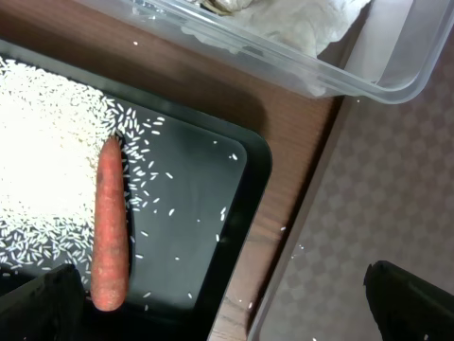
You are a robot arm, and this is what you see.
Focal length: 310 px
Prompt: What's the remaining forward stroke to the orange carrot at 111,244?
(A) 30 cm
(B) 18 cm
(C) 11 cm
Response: (C)

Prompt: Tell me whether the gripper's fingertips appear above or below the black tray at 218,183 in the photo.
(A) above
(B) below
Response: (B)

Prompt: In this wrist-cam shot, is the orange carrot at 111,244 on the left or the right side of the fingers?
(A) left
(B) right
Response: (A)

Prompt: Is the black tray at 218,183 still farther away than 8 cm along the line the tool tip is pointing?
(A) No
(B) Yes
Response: (B)

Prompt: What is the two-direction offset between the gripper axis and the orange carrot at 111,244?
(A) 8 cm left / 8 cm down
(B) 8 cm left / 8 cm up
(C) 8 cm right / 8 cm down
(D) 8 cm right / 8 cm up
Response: (A)

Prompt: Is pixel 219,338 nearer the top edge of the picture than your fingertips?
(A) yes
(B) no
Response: (B)

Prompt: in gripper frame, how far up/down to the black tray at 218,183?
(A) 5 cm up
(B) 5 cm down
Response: (B)

